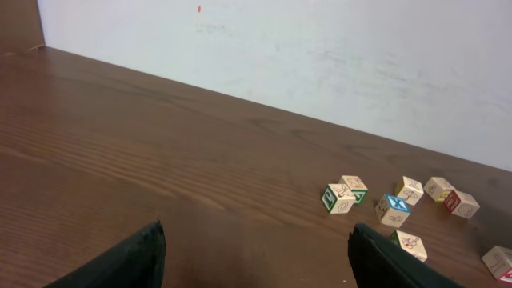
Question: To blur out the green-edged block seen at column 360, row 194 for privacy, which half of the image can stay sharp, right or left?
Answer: left

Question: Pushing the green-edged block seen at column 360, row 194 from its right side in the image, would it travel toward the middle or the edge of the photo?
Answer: the middle

